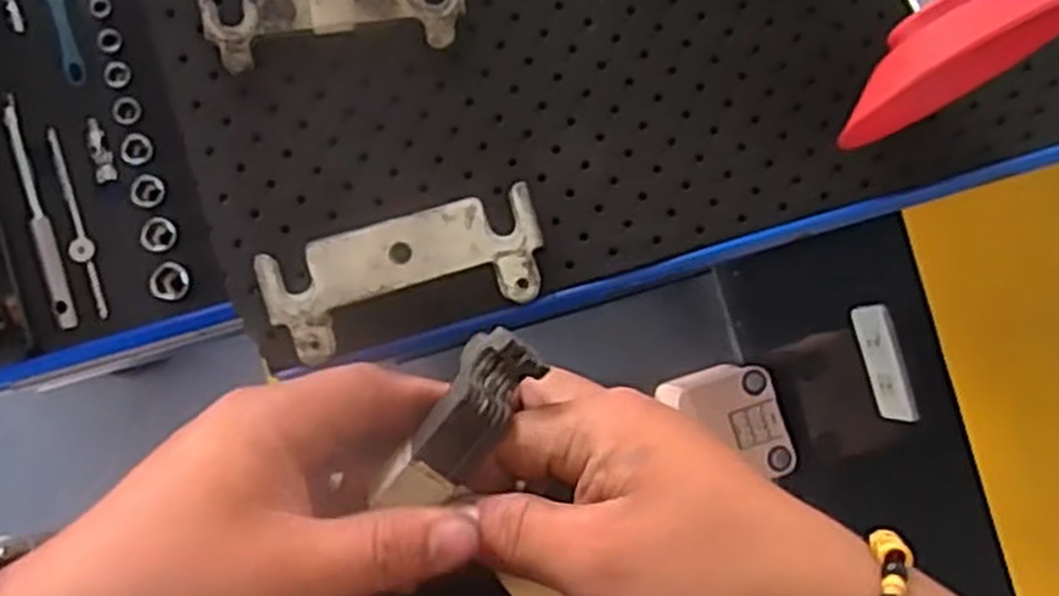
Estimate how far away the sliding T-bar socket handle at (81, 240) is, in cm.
50.0
